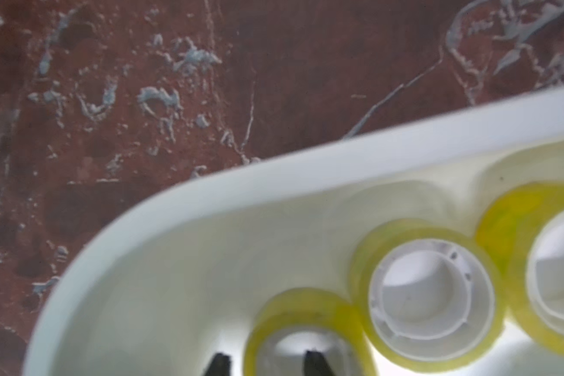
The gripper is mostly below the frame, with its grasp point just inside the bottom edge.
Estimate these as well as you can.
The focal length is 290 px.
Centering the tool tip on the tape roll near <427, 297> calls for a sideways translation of 5.7 centimetres right.
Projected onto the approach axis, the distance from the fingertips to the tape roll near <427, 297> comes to 1.5 centimetres.
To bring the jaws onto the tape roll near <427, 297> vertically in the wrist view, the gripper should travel 1.2 centimetres up.
